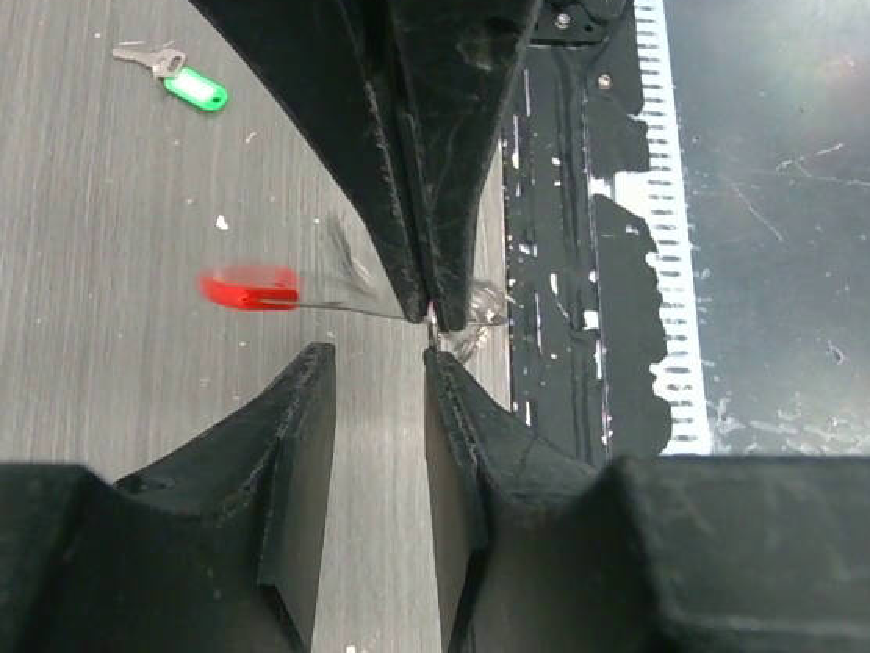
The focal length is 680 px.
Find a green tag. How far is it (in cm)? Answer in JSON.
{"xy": [191, 85], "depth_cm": 47.2}
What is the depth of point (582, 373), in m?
0.439
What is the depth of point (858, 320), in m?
0.456
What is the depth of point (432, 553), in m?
0.409
